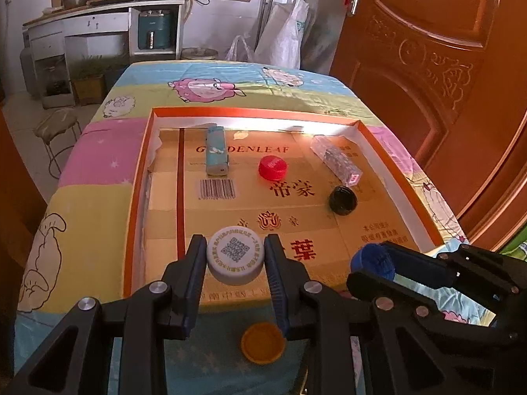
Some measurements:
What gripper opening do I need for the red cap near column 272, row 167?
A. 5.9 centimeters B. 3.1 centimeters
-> B. 3.1 centimeters
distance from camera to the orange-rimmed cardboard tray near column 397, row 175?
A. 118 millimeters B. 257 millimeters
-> B. 257 millimeters
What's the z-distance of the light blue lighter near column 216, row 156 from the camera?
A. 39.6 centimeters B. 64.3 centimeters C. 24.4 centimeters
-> C. 24.4 centimeters
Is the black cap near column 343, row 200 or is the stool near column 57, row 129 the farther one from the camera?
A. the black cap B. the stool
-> B. the stool
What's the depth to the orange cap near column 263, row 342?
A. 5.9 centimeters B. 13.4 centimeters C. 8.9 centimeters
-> B. 13.4 centimeters
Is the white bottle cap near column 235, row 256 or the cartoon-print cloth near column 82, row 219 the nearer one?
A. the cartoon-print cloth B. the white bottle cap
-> B. the white bottle cap
